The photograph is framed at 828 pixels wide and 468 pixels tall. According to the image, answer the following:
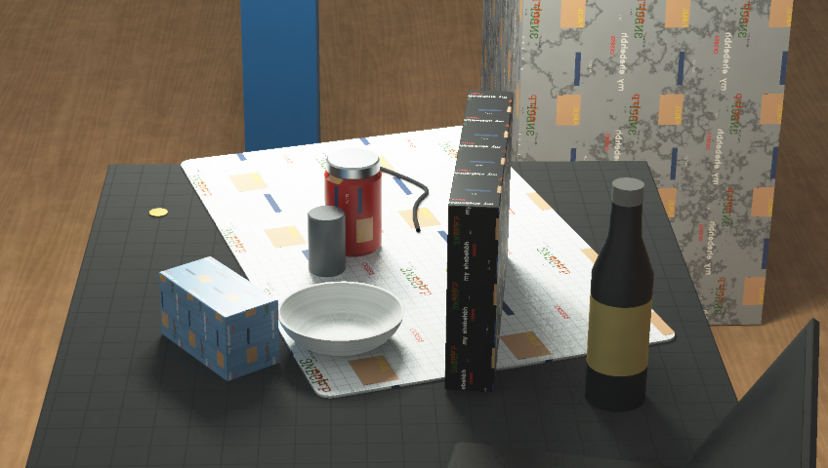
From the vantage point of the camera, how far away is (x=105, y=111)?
427.9cm

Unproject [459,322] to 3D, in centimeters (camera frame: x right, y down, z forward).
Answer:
(4.4, 8.6, 182.9)

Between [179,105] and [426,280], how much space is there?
91.69 inches

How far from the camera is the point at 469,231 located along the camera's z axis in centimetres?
178.6

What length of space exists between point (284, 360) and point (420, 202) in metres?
0.408

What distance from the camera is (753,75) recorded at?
3.159 metres

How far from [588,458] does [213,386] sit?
1.283ft

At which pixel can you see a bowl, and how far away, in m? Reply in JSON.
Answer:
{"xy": [341, 317], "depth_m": 1.985}

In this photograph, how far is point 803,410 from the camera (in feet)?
4.931

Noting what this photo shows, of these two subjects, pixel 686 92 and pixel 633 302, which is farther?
pixel 686 92

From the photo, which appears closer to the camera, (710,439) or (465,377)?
(710,439)

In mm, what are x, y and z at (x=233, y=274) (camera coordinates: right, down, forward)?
(-186, 42, 1933)

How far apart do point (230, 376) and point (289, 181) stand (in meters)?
0.490

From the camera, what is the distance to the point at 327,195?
211.1cm

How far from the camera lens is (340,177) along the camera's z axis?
209.0 centimetres

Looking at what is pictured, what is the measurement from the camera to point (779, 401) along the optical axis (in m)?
1.573

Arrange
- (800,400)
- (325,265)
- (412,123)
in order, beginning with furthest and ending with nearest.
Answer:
(412,123), (325,265), (800,400)

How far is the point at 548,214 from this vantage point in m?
2.240
